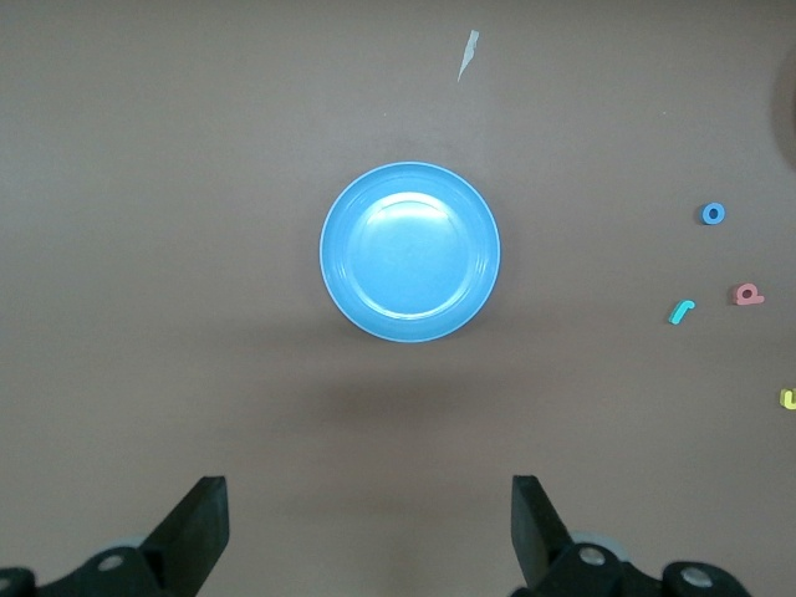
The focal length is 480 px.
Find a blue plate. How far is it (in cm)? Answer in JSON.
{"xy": [411, 241], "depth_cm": 54.4}
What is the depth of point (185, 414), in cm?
57.5
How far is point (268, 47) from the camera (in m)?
0.51
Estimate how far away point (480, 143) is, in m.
0.53
